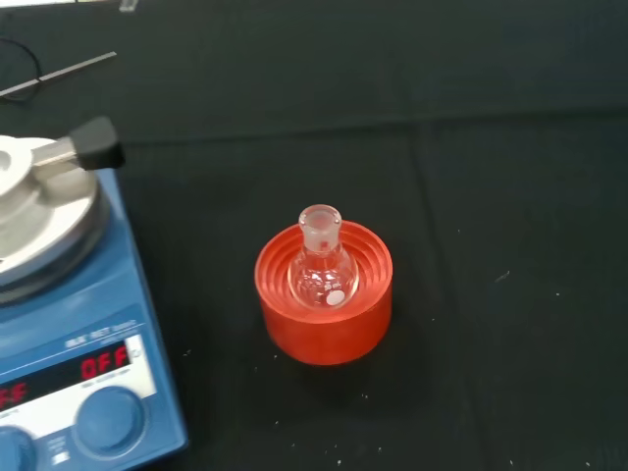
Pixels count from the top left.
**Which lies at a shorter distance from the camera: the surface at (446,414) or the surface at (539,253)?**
the surface at (446,414)

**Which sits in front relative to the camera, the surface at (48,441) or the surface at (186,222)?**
the surface at (48,441)

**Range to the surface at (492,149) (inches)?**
about 21.8 in

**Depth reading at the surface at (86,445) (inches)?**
about 13.8 in

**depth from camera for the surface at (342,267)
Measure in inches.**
about 15.8 in

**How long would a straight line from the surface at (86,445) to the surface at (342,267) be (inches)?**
about 7.4 in

